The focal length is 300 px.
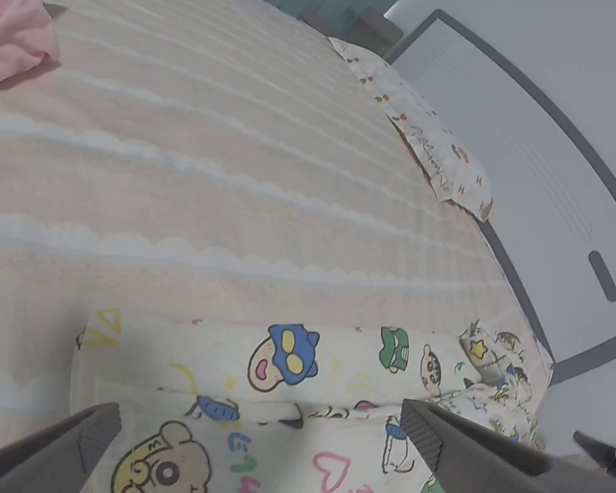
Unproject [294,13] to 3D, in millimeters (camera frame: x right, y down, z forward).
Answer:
(-29, -1196, 1314)

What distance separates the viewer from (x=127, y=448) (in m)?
0.079

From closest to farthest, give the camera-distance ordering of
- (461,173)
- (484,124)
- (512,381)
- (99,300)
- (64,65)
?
(99,300) < (64,65) < (512,381) < (461,173) < (484,124)

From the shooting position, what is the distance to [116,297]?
0.409 feet

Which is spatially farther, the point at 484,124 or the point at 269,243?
the point at 484,124

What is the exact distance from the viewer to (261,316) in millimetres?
181

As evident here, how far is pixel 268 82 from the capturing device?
0.401m

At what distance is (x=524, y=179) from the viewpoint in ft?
2.892

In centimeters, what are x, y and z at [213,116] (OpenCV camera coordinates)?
(-8.6, -12.4, 26.0)

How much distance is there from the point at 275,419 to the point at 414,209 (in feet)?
1.481

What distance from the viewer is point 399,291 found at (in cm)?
32.0

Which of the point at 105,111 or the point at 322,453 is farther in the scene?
the point at 105,111

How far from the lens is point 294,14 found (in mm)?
1321

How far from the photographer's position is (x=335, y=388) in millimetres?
185

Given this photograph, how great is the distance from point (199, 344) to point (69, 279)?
2.77 inches

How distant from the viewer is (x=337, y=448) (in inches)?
5.41

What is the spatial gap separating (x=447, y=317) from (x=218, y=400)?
34.5 cm

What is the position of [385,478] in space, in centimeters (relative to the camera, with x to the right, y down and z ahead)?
(5.2, 13.8, 15.1)

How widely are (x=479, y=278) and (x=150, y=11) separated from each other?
0.746 m

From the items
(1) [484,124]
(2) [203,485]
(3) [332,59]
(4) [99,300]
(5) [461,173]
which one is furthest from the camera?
(1) [484,124]

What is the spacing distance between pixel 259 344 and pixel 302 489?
0.248ft

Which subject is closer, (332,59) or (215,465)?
(215,465)

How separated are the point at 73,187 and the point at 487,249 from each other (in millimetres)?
960
